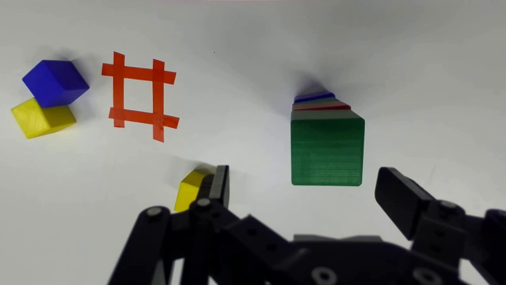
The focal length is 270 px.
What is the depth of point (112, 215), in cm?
47.6
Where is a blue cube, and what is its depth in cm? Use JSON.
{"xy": [55, 82], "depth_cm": 37.7}
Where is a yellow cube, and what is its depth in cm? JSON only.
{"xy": [41, 121], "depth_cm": 39.6}
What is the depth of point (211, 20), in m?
0.374
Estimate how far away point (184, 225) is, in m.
0.113
